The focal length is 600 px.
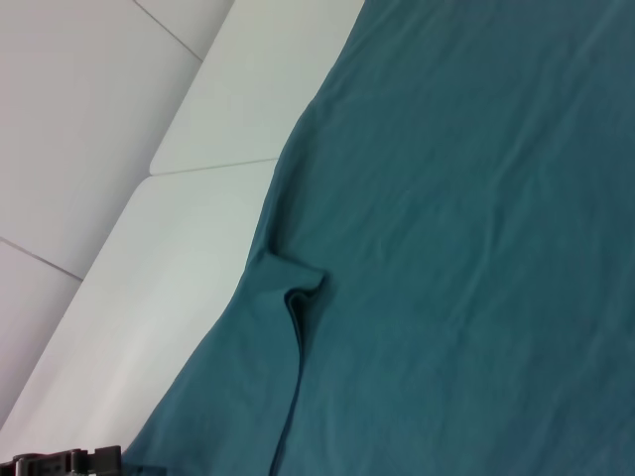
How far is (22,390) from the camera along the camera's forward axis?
78.4 cm

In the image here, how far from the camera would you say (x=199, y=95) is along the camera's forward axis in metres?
0.837

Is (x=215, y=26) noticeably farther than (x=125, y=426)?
Yes

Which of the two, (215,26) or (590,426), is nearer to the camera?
(590,426)

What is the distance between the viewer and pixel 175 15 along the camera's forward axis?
0.868m

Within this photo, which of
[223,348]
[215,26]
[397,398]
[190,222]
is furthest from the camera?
[215,26]

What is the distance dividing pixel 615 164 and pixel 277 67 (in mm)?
457

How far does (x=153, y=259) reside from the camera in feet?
2.276

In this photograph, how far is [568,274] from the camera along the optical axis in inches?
13.49

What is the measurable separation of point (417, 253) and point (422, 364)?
8.4 cm

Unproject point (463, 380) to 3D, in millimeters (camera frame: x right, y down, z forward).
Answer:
(82, 82, 353)

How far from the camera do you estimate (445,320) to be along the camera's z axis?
38.2 centimetres

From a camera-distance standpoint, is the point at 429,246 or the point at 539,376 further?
the point at 429,246

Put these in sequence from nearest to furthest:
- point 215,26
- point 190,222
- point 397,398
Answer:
point 397,398
point 190,222
point 215,26

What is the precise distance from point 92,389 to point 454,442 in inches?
17.26

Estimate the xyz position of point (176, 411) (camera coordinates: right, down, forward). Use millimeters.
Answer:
(-118, 137, 485)

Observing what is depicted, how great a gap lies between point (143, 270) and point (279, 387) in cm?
31.0

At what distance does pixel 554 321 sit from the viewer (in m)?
0.334

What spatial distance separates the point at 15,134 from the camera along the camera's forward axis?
0.748 meters

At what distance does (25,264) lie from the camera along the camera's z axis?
2.531 feet

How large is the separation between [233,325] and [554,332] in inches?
10.75

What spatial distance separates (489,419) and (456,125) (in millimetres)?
229

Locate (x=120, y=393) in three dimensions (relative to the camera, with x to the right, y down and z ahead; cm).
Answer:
(-20.1, 15.2, 60.0)
